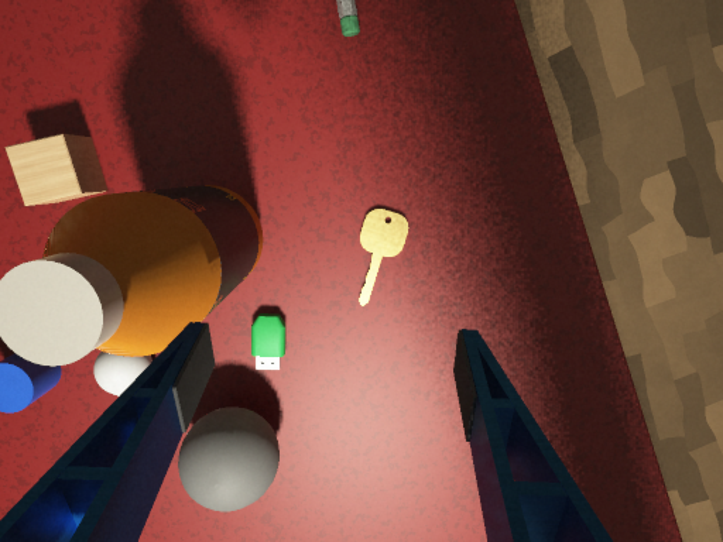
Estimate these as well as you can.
Compute the depth of the ball at [229, 459] in camera coordinates. Answer in m. Leave out the unit.
Answer: 0.274
Judging from the image, how far is the bottle at [129, 273] from the ball at [229, 459]? Answer in m. Leave out the unit.
Answer: 0.149
Is the bottle at [129, 273] or the cylinder at [24, 381] the nearer one?
Answer: bottle
What distance separates the block at [57, 168] from the camera? Answer in m. Leave out the unit.
Answer: 0.266
Tell me how far into the scene the bulb at [119, 370] sits, measured from the camera. Answer in m. Leave out the unit.
Answer: 0.287
Work out which of point [719, 261] and the key at [380, 242] is closer to the camera.
Answer: key at [380, 242]
